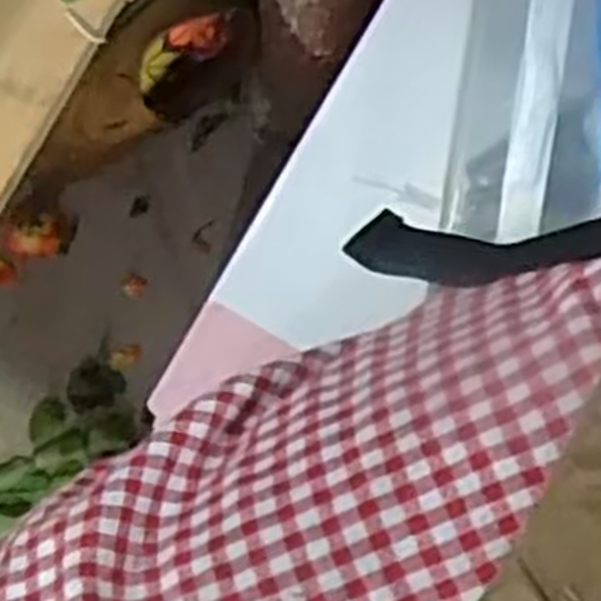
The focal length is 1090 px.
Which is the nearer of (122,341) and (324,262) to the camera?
(324,262)

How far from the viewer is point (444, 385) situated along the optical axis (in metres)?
0.347

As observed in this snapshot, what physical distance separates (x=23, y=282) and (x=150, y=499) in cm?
52.6

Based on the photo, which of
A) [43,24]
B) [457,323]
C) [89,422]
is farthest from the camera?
[89,422]

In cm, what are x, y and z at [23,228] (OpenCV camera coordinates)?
(-22.0, -5.7, 86.0)

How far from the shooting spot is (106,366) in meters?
0.859

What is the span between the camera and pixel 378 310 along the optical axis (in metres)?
0.514

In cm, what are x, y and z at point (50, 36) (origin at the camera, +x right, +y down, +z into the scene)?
(-13.3, -14.0, 57.5)

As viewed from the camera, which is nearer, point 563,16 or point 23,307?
point 563,16

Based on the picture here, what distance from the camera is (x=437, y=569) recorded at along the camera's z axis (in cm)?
32.2

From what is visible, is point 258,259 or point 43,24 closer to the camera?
point 258,259

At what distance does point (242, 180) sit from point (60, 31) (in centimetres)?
34.4

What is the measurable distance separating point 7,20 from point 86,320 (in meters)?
0.334

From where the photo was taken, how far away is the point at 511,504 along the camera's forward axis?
32.2cm

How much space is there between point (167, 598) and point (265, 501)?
0.141 feet

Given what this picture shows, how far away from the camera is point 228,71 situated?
0.857 meters

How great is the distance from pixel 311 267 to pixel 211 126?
0.420 metres

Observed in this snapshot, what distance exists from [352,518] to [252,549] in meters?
0.033

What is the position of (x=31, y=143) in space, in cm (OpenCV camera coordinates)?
(-13.9, -8.1, 56.2)

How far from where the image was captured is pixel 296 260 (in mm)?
509

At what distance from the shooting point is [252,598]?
33.0 centimetres

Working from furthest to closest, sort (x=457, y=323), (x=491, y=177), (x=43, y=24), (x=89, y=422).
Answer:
(x=89, y=422) > (x=43, y=24) > (x=491, y=177) > (x=457, y=323)

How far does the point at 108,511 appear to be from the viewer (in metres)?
0.350
